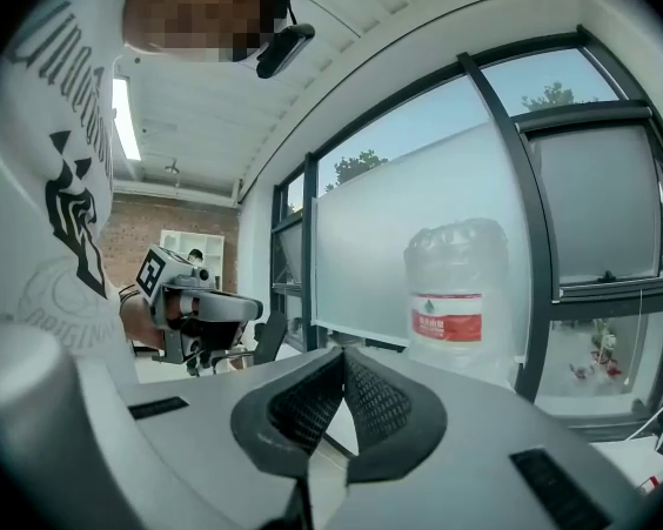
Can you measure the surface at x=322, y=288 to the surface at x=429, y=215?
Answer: 1.12 metres
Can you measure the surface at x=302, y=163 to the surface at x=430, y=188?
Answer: 1.71 metres
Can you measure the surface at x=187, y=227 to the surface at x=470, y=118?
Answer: 3.87 metres
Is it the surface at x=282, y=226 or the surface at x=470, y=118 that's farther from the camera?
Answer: the surface at x=282, y=226
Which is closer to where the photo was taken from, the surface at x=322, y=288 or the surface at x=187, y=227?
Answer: the surface at x=322, y=288
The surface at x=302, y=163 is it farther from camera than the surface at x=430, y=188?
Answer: yes
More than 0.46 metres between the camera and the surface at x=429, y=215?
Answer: yes
